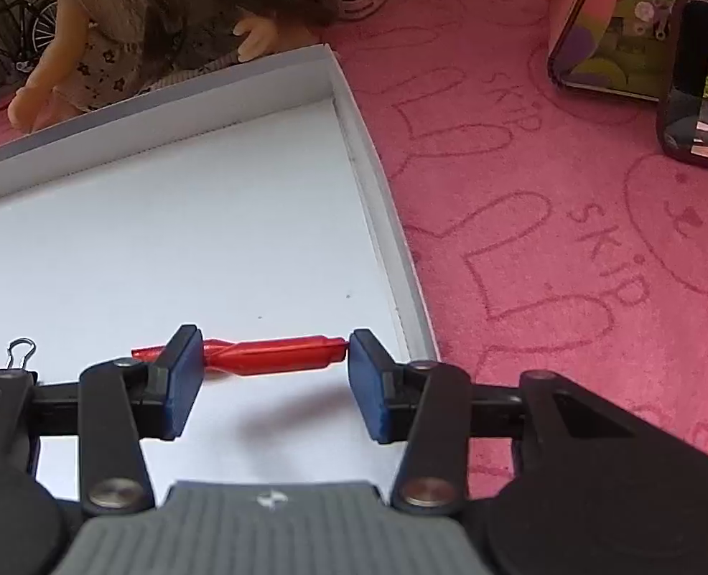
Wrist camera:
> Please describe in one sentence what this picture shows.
A black gripper with blue pads is positioned around a slender red object over a shallow white box, which rests on a pink patterned surface near a doll and some other items.
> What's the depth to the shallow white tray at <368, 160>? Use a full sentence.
The distance from the camera to the shallow white tray at <368, 160> comes out to 208 mm.
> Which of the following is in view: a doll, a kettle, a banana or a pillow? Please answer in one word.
Doll
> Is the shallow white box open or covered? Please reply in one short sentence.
The shallow white box is open at the top.
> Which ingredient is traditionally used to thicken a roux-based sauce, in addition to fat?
Wheat flour
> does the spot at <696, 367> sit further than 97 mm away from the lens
yes
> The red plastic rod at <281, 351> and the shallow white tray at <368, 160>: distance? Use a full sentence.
From the red plastic rod at <281, 351> to the shallow white tray at <368, 160> it is 86 mm.
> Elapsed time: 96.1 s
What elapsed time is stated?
96.1 seconds
